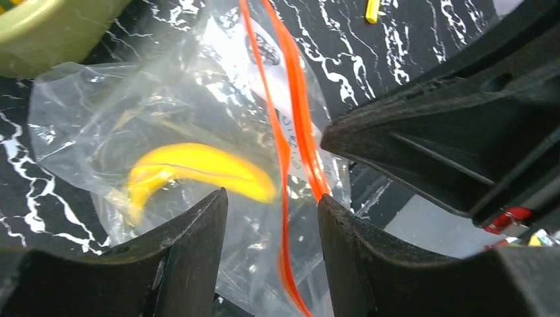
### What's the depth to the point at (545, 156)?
10.4 centimeters.

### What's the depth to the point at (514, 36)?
10.9 centimeters.

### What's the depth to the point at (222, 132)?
33.3 centimeters.

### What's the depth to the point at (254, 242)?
35.9 centimeters.

